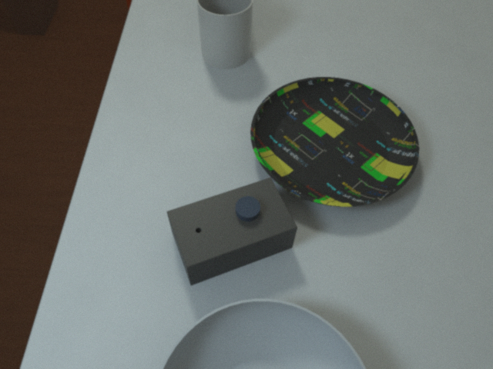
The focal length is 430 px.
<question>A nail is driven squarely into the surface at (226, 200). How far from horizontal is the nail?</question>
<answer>90°.</answer>
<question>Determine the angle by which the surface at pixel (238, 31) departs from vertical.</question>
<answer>0°.</answer>
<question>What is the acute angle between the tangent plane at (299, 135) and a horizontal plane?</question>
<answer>0°.</answer>
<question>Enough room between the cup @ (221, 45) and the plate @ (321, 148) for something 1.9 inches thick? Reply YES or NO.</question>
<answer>YES.</answer>
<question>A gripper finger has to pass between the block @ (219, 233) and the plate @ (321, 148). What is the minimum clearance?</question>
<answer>0.4 inches.</answer>
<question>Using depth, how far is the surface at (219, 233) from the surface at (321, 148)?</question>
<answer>6.2 inches.</answer>
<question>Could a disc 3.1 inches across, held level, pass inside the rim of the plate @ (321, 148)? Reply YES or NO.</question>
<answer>YES.</answer>
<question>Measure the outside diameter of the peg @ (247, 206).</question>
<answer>0.8 inches.</answer>
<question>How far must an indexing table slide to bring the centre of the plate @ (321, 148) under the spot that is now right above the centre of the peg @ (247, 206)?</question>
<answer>5.2 inches.</answer>
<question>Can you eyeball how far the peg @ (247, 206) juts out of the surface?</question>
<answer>0.3 inches.</answer>
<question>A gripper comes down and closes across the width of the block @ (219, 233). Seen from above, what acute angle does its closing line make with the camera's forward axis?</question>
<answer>22°.</answer>
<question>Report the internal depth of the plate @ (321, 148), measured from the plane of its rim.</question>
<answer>0.7 inches.</answer>
